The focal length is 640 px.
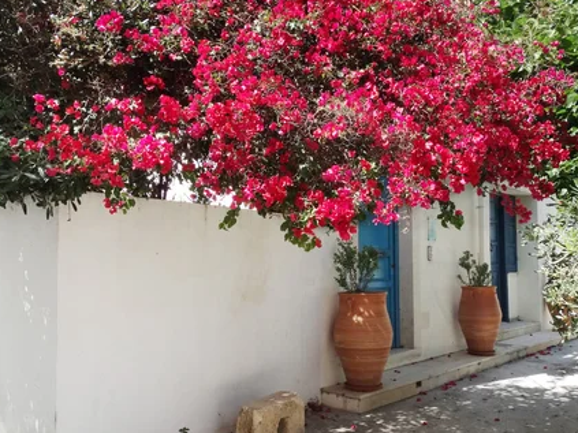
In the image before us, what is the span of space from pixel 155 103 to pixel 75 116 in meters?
0.57

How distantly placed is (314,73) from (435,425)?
336 cm

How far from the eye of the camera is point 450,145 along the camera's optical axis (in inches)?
152

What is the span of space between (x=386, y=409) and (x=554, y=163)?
9.44 feet

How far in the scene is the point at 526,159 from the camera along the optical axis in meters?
4.51

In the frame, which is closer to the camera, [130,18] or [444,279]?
[130,18]

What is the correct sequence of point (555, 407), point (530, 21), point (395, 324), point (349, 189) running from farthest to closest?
point (395, 324), point (555, 407), point (530, 21), point (349, 189)

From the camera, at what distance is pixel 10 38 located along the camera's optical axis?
162 inches

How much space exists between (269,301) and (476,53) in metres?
2.60

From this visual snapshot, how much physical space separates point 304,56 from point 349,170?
878 mm

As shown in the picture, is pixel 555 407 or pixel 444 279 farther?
pixel 444 279

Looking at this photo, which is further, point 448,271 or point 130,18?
point 448,271

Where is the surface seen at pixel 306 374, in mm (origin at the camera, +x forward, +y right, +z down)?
(5891, 165, 1470)

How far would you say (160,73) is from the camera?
424 cm

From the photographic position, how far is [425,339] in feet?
25.7

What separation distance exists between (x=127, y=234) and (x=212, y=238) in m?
0.80

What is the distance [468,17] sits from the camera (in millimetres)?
4824

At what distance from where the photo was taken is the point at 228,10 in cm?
413

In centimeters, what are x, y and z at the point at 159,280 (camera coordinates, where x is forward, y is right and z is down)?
(453, -92, 46)

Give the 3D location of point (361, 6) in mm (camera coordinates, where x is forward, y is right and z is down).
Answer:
(4126, 469, -1361)

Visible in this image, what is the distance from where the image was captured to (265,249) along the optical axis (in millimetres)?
5456

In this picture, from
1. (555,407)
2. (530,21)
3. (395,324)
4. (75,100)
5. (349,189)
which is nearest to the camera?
(349,189)

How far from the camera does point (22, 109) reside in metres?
3.90
